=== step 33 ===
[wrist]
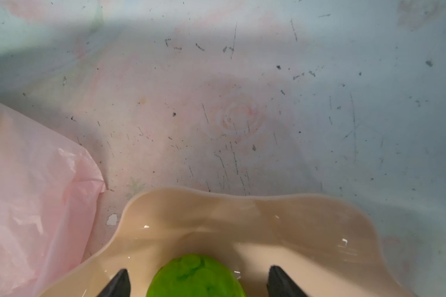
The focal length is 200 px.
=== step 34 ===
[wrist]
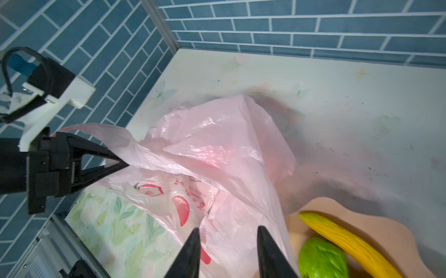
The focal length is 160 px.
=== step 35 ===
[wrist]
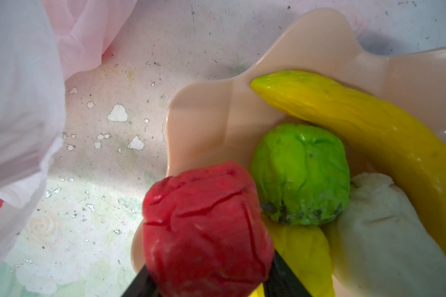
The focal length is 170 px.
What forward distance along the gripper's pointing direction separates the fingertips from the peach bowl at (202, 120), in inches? Around 2.2 inches.
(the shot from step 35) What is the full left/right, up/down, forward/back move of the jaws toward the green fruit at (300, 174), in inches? Right: 2.0 inches, up: 1.4 inches, forward: 0.7 inches.
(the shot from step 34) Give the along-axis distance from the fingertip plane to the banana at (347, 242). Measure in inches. Around 3.2 inches.
